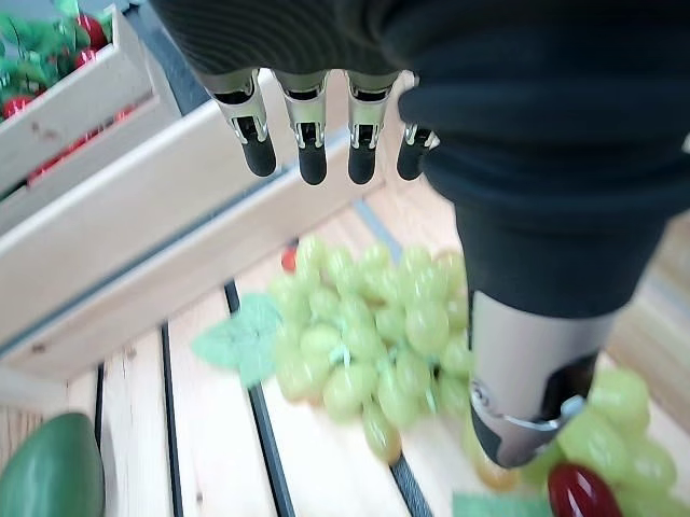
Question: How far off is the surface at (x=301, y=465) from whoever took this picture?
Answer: 8.1 in

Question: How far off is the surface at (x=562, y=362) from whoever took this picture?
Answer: 2.5 in

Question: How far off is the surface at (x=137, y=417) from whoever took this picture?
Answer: 10.5 in

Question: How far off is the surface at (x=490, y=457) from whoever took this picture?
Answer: 3.5 in

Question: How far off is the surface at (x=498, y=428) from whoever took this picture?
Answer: 3.1 in

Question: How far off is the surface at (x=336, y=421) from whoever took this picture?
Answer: 8.3 in

